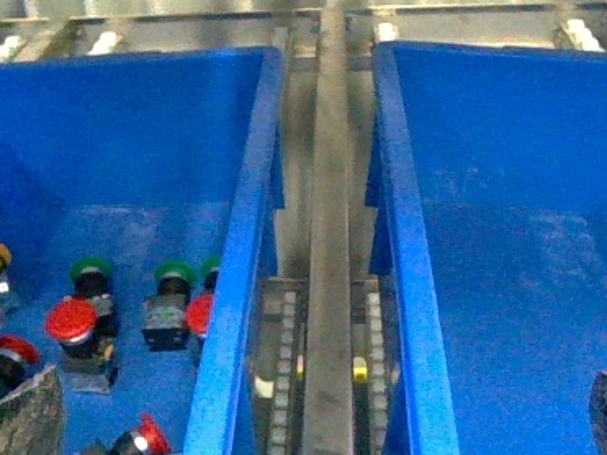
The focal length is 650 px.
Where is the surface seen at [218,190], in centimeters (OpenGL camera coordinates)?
(-9.4, 4.0, -71.6)

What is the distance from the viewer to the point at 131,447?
440 millimetres

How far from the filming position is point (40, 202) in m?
0.725

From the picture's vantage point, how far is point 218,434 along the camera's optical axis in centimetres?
28.4

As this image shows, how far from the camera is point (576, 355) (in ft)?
1.823

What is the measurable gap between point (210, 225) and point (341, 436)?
0.355m

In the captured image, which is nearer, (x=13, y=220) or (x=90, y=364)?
(x=90, y=364)

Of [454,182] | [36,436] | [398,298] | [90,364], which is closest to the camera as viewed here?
[36,436]

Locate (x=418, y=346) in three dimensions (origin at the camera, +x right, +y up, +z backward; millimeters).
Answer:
(55, -58, -319)

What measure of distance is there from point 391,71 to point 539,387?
29.3 centimetres

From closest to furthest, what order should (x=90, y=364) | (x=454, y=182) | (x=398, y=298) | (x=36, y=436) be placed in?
(x=36, y=436) < (x=398, y=298) < (x=90, y=364) < (x=454, y=182)

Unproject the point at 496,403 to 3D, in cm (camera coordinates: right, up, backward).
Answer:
(15.1, -13.8, -51.4)

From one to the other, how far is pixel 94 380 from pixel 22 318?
12.3cm

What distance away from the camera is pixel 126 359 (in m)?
0.542

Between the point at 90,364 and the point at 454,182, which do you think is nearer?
the point at 90,364

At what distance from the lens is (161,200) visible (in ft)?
2.371

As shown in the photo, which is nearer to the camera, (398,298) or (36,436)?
(36,436)

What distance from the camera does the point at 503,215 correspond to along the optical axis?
717 mm

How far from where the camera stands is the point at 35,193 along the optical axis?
721 millimetres

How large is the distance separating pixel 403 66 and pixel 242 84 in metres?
0.159

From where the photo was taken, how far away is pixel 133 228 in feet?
2.267

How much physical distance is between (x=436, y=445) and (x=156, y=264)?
1.381ft

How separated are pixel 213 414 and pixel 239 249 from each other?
12.0 centimetres
